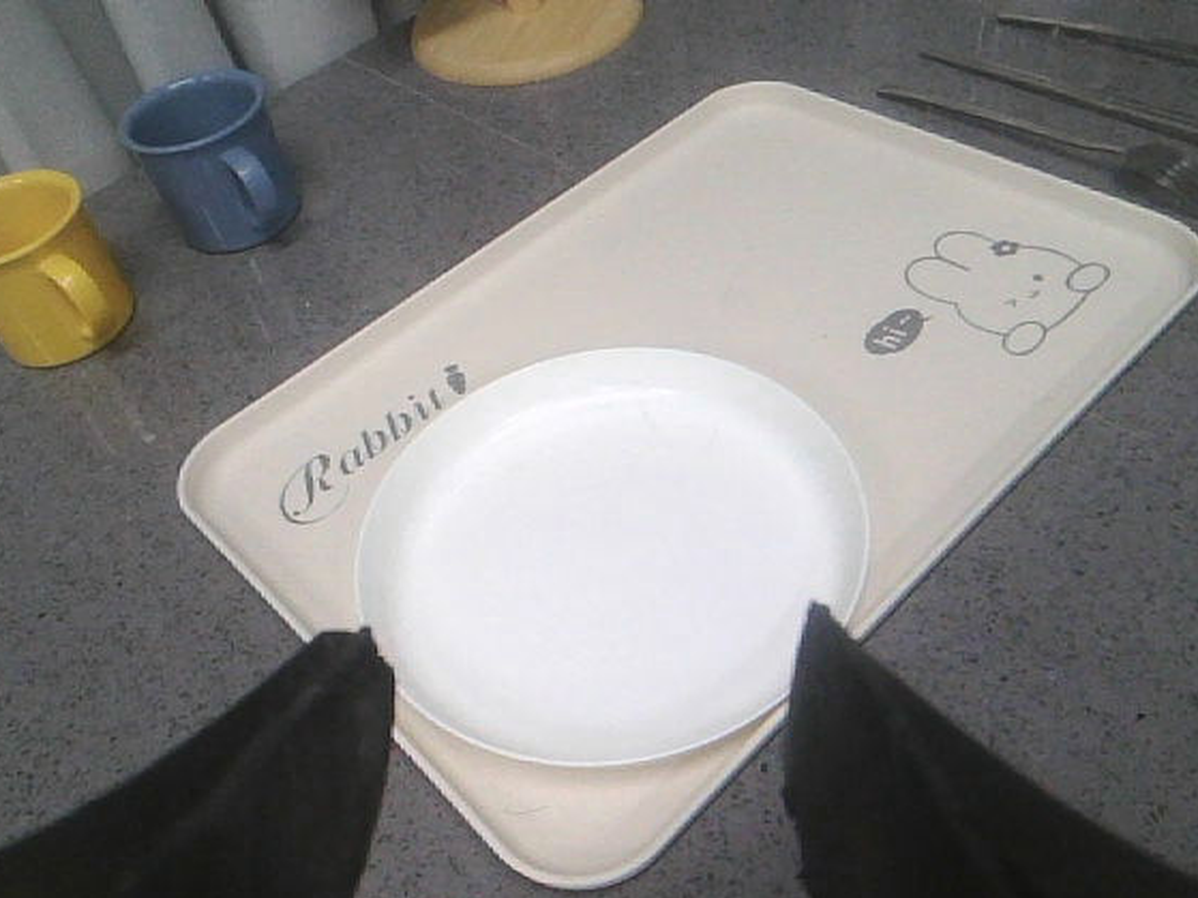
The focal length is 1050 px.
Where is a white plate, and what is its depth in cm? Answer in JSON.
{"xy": [599, 551], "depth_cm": 39.0}
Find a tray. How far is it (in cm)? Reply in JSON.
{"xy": [937, 290], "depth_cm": 45.9}
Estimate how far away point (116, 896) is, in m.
0.068
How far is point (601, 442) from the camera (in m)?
0.426
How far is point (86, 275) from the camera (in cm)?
47.9
